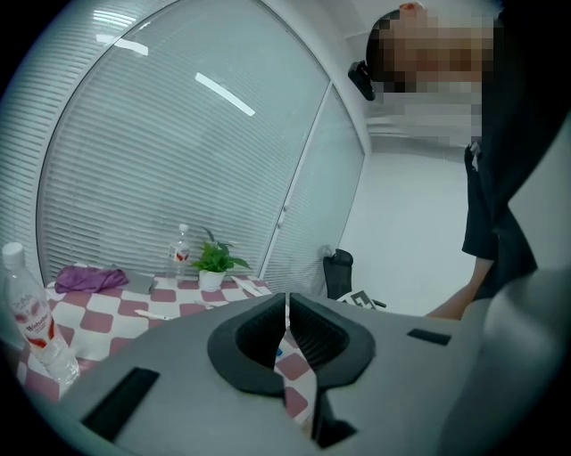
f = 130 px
1. Need depth of the spot at (244, 250) from the camera. (in inches) Use a full sentence.
The picture puts the spot at (244, 250) at a depth of 27.4 inches.
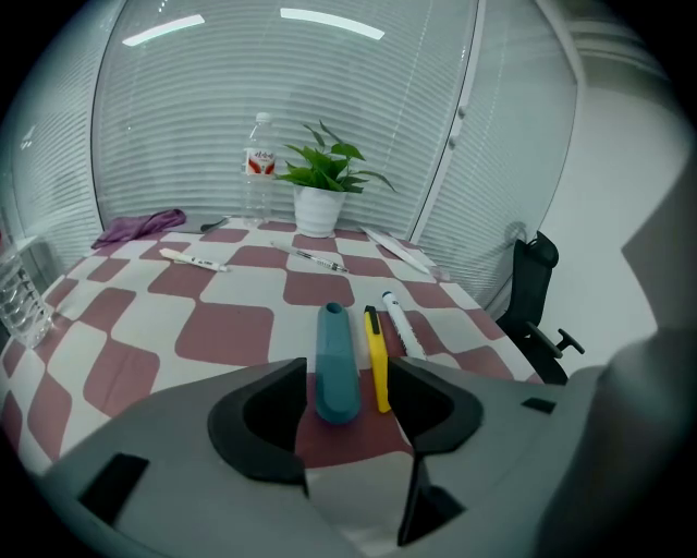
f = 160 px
2. Need depth of the spot at (290, 310) from the camera. (in inches) Use a full sentence.
The picture puts the spot at (290, 310) at a depth of 6.4 inches.
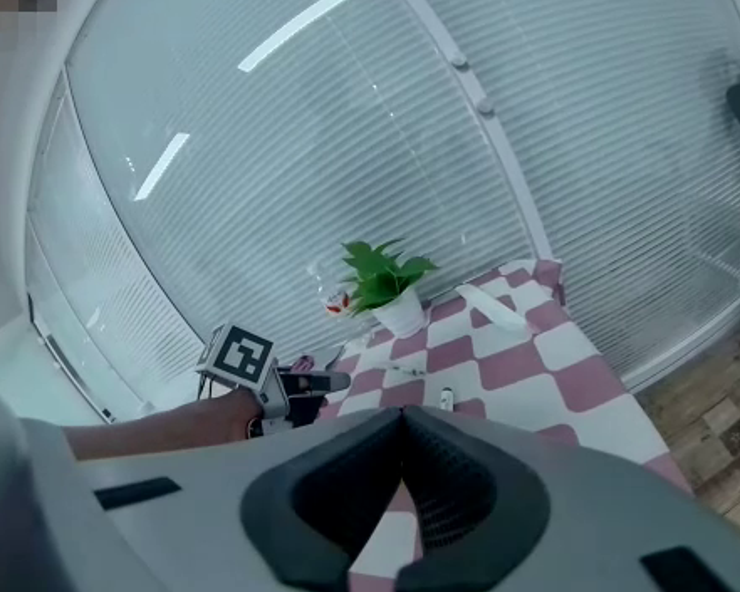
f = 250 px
3. Need depth of the spot at (210, 240) from the camera. (in inches) Use a full sentence.
The picture puts the spot at (210, 240) at a depth of 27.1 inches.
